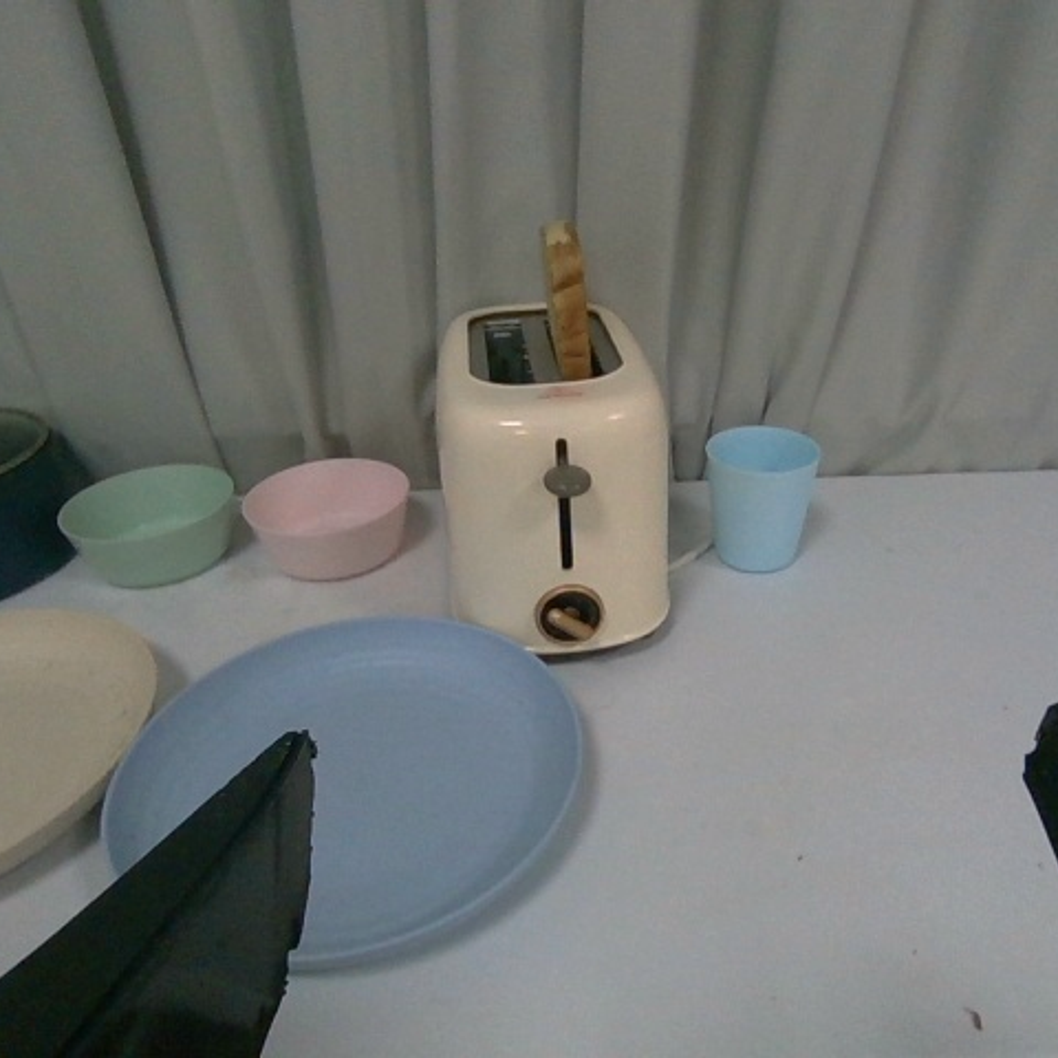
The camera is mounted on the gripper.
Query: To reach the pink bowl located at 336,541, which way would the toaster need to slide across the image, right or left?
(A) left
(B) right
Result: A
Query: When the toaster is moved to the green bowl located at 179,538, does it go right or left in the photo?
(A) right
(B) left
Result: B
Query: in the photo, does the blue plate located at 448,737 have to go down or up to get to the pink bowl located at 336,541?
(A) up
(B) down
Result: A
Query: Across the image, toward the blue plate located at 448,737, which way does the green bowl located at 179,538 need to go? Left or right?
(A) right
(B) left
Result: A
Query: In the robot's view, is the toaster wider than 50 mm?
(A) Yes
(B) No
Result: A
